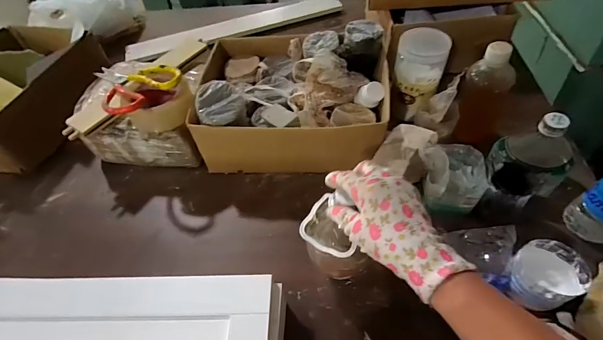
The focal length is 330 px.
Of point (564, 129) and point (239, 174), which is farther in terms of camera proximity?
point (239, 174)

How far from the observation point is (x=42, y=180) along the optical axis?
24.09 inches

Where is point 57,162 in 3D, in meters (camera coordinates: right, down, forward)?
(-0.476, -0.014, 0.638)

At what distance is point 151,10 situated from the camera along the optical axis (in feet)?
6.228

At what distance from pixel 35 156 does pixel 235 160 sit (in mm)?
393

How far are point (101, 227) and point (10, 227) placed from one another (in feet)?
0.557

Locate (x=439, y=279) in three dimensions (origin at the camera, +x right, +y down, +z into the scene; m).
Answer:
(0.110, 0.087, 0.260)

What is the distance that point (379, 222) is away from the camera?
29.3cm

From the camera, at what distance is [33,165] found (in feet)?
2.022

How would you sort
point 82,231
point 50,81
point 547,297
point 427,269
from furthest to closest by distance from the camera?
point 50,81 → point 82,231 → point 547,297 → point 427,269

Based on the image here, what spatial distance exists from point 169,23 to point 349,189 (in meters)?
2.026

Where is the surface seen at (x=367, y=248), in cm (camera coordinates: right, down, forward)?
(6.2, 7.3, 30.5)

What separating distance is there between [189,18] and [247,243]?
6.235 ft

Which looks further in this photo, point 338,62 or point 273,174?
point 273,174

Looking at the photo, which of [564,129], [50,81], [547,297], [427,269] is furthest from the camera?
[50,81]

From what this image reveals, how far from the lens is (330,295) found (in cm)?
44.8

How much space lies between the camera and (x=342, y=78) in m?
0.514

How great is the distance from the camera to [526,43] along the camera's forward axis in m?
1.193

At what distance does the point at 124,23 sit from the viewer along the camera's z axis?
2.810 ft

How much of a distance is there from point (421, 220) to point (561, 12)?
1.159 meters

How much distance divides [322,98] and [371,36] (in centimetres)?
13.2

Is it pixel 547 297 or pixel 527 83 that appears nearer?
pixel 547 297

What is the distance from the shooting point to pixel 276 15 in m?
0.841
